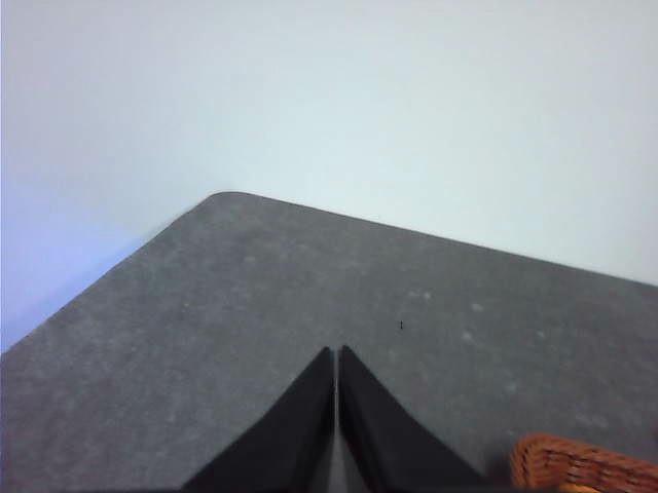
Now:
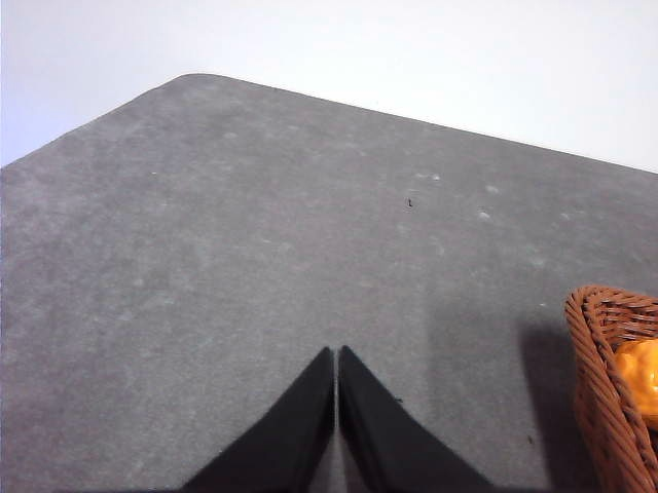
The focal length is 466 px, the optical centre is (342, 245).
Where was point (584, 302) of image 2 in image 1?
[525, 452]
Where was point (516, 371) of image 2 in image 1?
out of view
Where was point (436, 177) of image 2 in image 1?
[427, 295]
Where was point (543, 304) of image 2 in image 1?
[511, 433]
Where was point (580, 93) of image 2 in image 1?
[559, 212]
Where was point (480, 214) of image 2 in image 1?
[463, 335]
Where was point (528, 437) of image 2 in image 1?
out of view
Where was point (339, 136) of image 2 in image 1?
[344, 253]
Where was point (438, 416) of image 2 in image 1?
out of view
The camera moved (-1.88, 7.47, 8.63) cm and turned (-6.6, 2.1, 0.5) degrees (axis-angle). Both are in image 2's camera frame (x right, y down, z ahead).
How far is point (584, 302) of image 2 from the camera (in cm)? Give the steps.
Match in image 1: (525, 452)
Lens distortion: small
Corrected for the turn = (525, 452) rotated by (6.6, -2.1, -0.5) degrees = (500, 387)
Parallax in y = 387 − 302 = 85 px
Pixels from centre = 387 − 245 = 142 px
Depth = (focal length × move down − pixels from centre × move ahead) / parallax = (466 × 7.47 − 142 × 8.63) / 85 = (3481.02 − 1225.46) / 85 = 2255.56 / 85 = 26.5 cm
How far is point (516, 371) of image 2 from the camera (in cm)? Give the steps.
Match in image 1: out of view, so can't triangulate
Depth ≈ 30.8 cm
